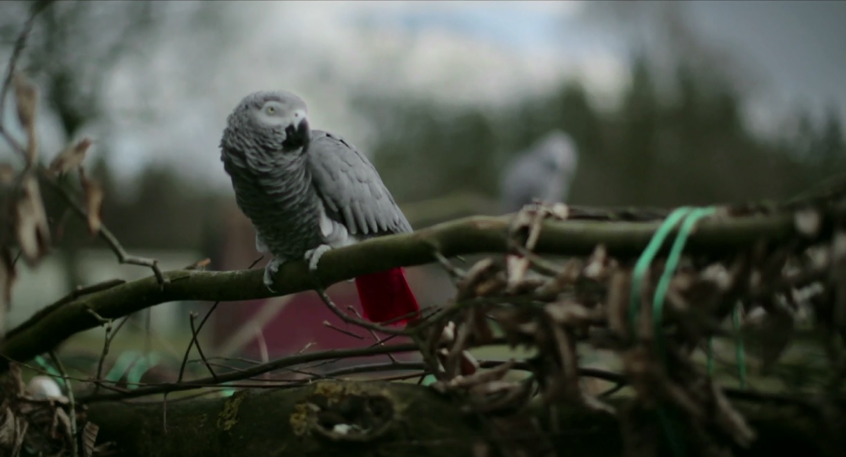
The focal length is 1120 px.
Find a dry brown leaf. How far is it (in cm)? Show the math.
Pixel: (31, 222)
Edge pixels: (29, 175), (34, 264)
Apparent size = √((34 - 29)² + (264 - 175)²) = 89 px
Actual size ≈ 9.0 cm
Depth = focal length × actual size / apparent size = 1120 × 9.0 / 89 = 113.3 cm
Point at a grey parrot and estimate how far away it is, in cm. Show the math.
Pixel: (311, 196)
Edge pixels: (237, 106), (411, 314)
Apparent size = √((411 - 237)² + (314 - 106)²) = 271 px
Actual size ≈ 34.9 cm
Depth = focal length × actual size / apparent size = 1120 × 34.9 / 271 = 144.2 cm
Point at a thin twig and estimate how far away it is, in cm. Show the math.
Pixel: (252, 370)
Edge pixels: (82, 401), (414, 346)
Apparent size = √((414 - 82)² + (401 - 346)²) = 337 px
Actual size ≈ 37.0 cm
Depth = focal length × actual size / apparent size = 1120 × 37.0 / 337 = 123.0 cm
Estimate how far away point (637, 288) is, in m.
0.962
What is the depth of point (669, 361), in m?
0.965
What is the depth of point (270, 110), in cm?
139.1
